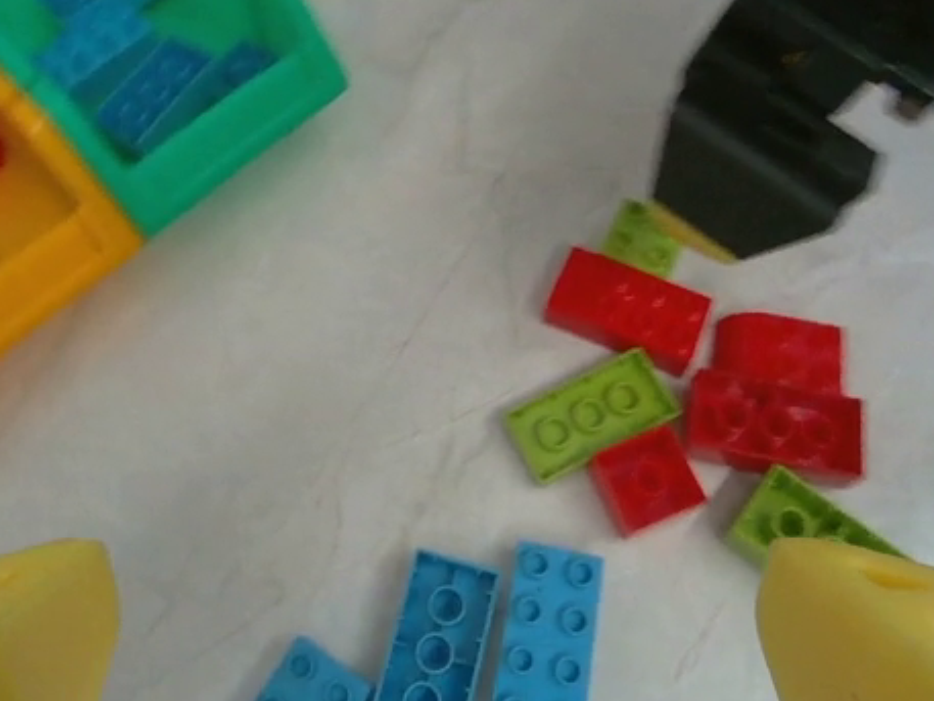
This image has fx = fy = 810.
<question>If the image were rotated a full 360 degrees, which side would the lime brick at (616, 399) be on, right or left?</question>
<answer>Right.</answer>
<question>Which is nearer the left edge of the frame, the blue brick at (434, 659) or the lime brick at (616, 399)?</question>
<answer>The blue brick.</answer>
